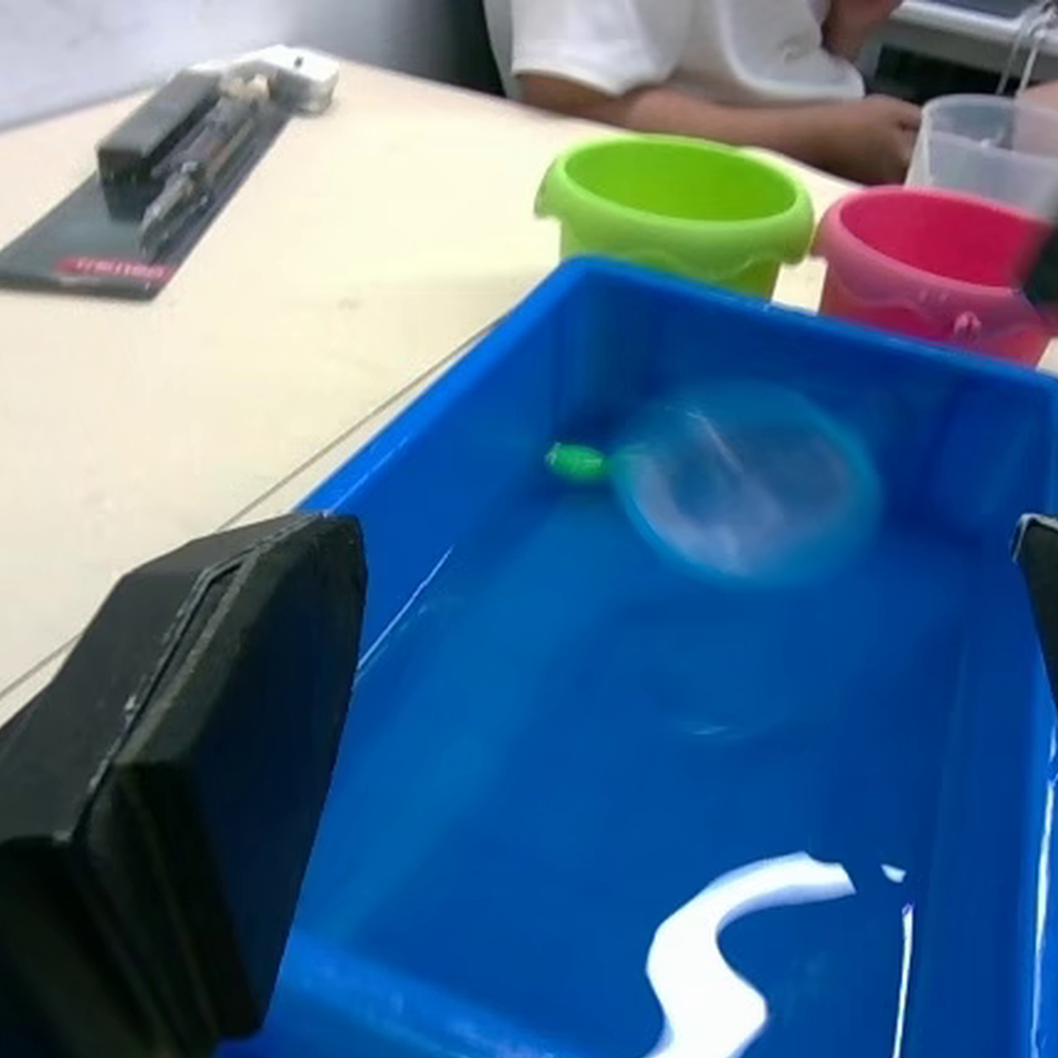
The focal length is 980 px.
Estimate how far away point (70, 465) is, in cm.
37.5
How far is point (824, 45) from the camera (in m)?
0.981
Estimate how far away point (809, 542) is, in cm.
34.9
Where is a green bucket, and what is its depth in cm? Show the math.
Location: (720, 241)
Opposite edges: (545, 180), (812, 234)
Size in pixels = √((812 - 545)² + (234 - 180)²) = 272 px
True size ≈ 11.0 cm
Distance from the camera = focal length × true size / size in pixels = 980 × 11.0 / 272 = 39.6 cm
